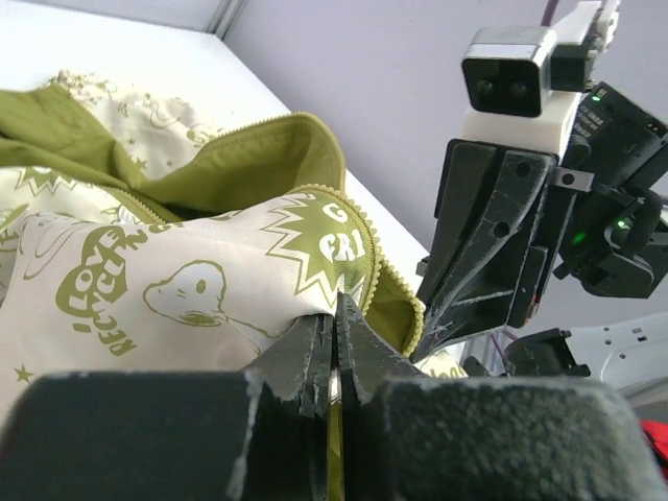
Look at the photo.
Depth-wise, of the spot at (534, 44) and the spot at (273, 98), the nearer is the spot at (534, 44).
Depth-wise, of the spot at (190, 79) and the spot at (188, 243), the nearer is the spot at (188, 243).
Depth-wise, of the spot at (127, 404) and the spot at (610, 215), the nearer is the spot at (127, 404).
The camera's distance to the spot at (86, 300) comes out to 13.2 cm.
